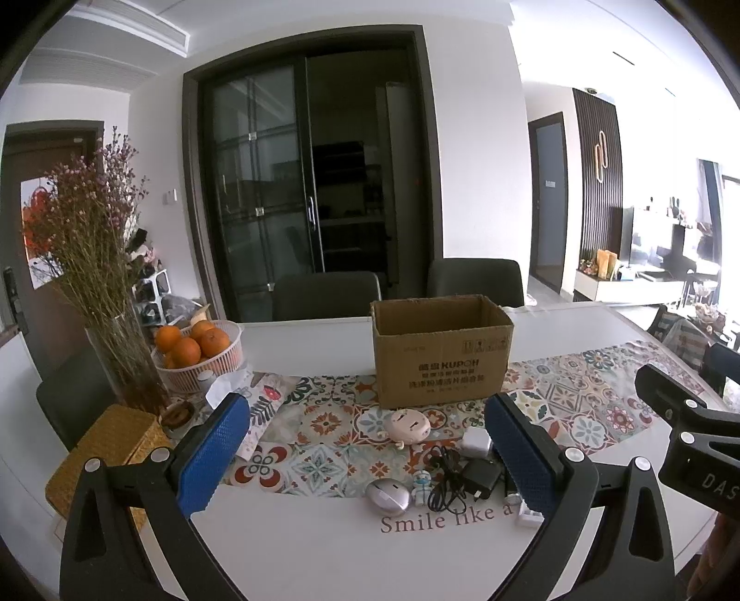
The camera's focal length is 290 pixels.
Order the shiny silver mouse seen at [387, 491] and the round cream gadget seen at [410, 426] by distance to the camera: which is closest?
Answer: The shiny silver mouse
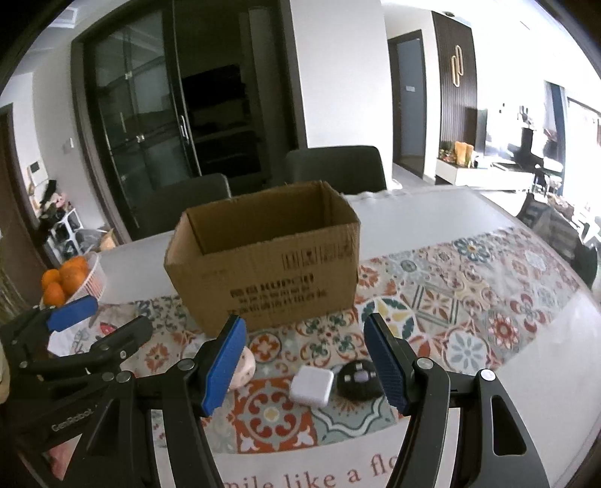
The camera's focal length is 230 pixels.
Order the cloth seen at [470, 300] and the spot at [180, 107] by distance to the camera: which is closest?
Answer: The cloth seen at [470, 300]
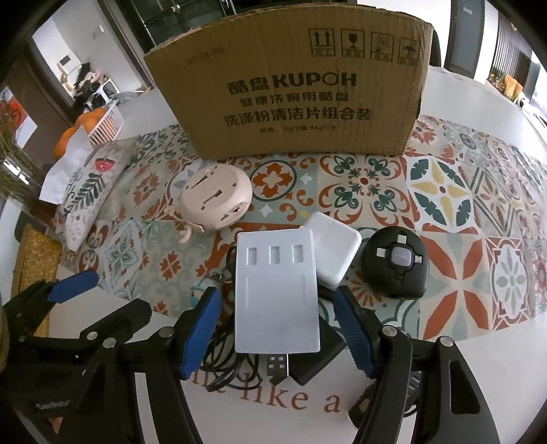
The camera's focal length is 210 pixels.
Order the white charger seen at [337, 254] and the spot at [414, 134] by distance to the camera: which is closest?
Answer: The white charger seen at [337, 254]
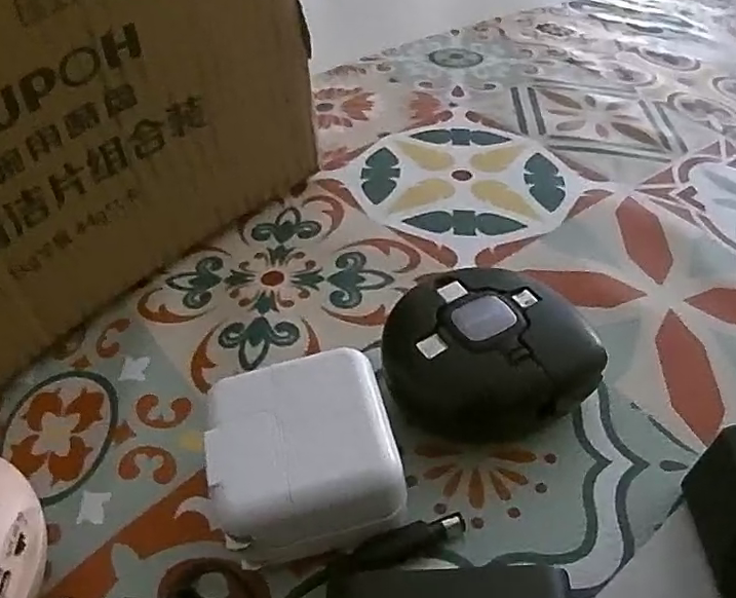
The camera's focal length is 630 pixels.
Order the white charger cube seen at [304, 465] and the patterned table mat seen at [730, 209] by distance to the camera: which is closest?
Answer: The white charger cube
